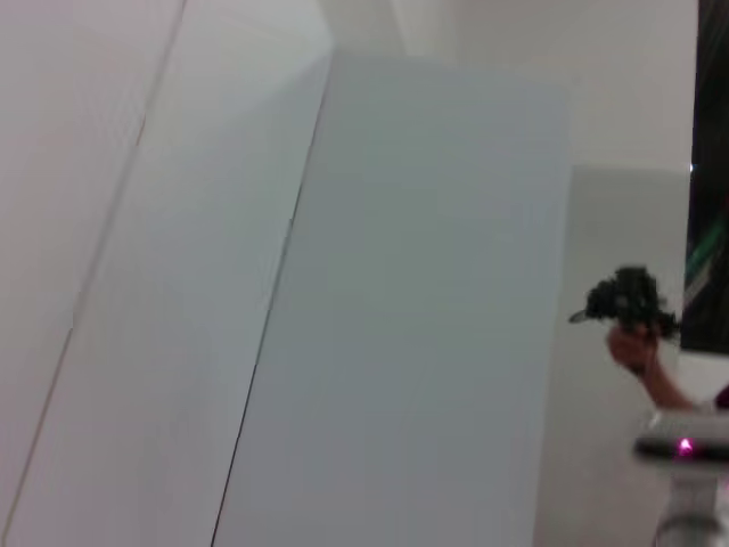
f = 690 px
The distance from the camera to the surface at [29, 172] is 0.492 meters.
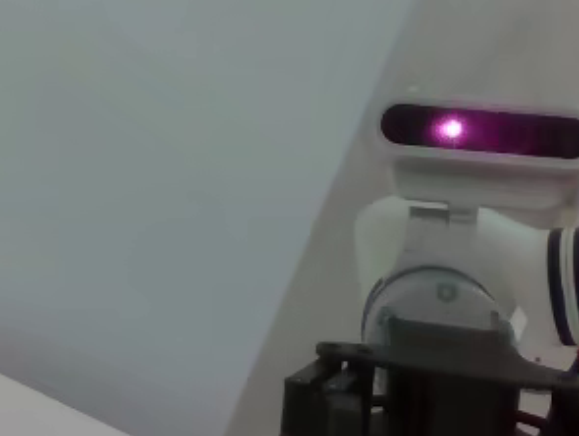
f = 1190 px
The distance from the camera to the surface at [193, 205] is 0.931 meters.
